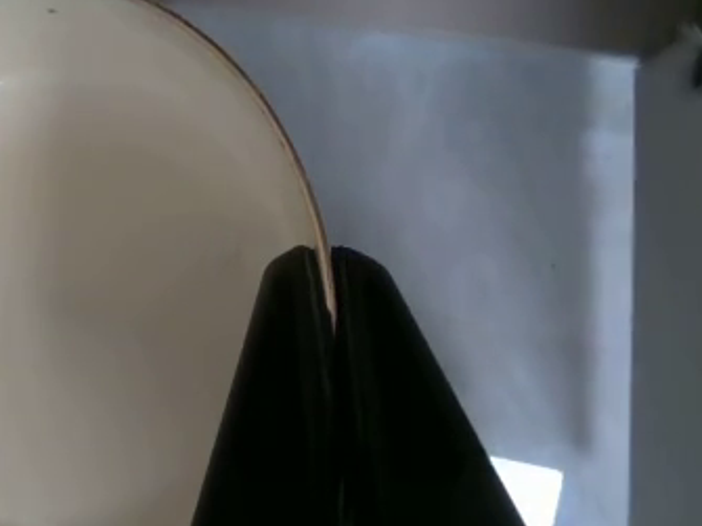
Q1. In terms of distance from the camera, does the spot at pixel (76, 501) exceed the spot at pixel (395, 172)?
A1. no

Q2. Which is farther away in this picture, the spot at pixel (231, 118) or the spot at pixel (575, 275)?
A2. the spot at pixel (575, 275)

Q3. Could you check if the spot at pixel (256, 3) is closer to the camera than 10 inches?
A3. no

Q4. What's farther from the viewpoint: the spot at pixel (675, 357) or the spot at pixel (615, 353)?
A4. the spot at pixel (615, 353)

